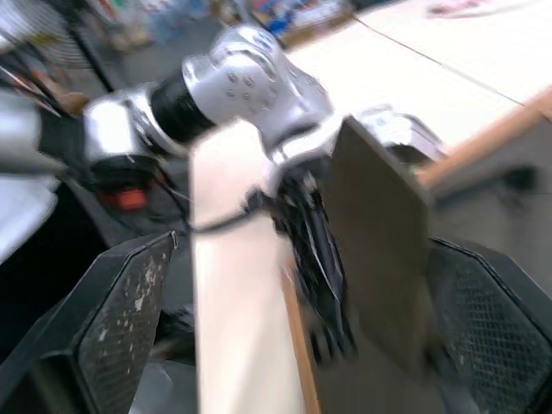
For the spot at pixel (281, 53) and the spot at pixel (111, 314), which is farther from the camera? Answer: the spot at pixel (281, 53)
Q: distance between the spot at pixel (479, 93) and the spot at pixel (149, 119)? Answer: about 35.5 centimetres
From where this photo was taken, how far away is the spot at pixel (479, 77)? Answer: about 40.3 centimetres
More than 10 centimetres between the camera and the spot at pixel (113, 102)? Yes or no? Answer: yes
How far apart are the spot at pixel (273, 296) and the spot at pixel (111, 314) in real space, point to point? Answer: about 22.7 centimetres
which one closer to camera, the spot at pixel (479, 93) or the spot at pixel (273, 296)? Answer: the spot at pixel (273, 296)
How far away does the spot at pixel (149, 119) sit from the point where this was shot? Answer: about 27.9 centimetres
